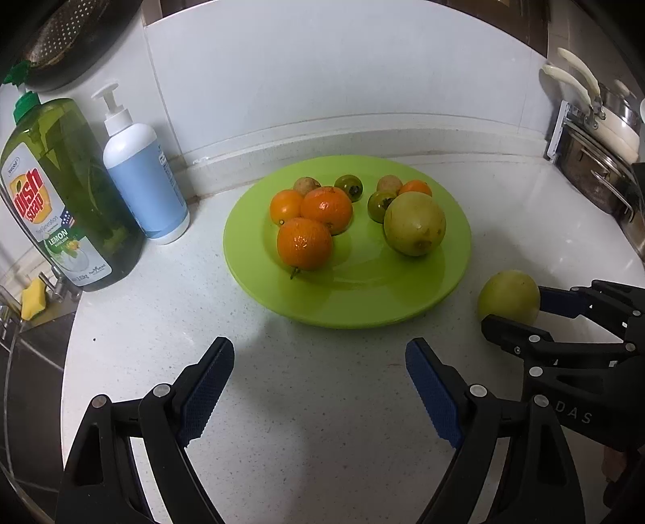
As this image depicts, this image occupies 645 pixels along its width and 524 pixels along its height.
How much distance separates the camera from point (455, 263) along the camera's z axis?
17.0cm

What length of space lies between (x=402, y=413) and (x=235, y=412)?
10.4 centimetres

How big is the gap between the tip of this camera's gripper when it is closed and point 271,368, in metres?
0.047

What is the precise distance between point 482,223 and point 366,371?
0.200 m

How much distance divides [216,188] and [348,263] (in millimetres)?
208

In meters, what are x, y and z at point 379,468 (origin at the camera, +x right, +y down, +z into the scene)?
(0.034, 0.112, 0.107)

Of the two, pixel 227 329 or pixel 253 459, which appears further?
pixel 227 329

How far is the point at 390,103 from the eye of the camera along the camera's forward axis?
265 mm

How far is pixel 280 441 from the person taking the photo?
0.122m

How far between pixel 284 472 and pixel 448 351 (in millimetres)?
131

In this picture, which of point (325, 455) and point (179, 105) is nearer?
point (325, 455)

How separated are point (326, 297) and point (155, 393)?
0.404 feet

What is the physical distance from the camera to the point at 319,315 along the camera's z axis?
0.507 feet

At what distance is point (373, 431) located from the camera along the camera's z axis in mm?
122

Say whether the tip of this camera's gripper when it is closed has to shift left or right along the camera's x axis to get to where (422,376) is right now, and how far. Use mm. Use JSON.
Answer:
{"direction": "right", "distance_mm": 43}

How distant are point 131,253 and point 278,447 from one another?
24.6 cm

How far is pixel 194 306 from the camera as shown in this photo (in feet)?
0.614

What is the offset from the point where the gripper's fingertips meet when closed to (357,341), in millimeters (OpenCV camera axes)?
(25, 10, 29)

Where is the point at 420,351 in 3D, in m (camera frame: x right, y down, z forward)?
(0.044, 0.034, 0.098)

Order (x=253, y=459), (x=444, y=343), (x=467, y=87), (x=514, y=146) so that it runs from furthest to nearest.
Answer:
(x=514, y=146) > (x=467, y=87) > (x=444, y=343) > (x=253, y=459)

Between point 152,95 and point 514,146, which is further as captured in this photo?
point 514,146

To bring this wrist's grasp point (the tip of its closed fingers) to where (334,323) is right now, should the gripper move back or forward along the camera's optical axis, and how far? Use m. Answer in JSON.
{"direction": "forward", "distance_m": 0.018}

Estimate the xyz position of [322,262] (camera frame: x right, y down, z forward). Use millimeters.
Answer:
(2, -8, 178)

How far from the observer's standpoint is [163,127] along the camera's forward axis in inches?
8.37

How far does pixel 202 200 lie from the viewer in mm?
287

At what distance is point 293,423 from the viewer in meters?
0.129

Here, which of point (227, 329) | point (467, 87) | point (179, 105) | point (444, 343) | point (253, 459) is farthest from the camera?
point (467, 87)
